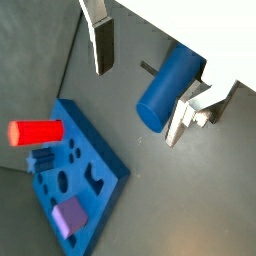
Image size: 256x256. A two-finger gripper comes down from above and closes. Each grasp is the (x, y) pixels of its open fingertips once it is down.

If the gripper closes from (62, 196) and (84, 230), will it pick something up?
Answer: Yes

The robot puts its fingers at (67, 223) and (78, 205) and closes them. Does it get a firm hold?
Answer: Yes

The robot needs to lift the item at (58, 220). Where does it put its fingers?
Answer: [[62, 195], [83, 236]]

